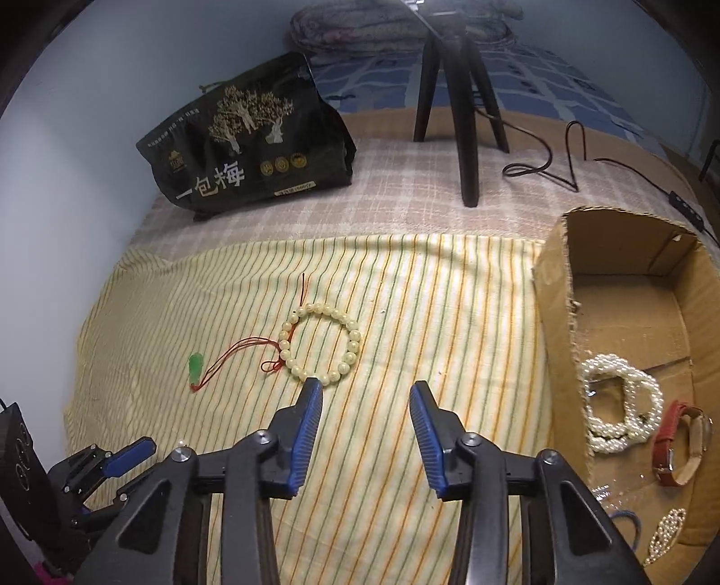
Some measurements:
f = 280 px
what is distance of pixel <397, 304> to the camera
A. 10 cm
B. 6 cm
C. 19 cm
D. 3 cm
C
How far into the scene is pixel <268, 205>, counting from the camera?
A. 16 cm
B. 28 cm
B
Distance from camera to pixel <196, 238> minus distance to pixel <466, 342>: what is it?
A. 28 cm
B. 9 cm
C. 19 cm
D. 13 cm
D
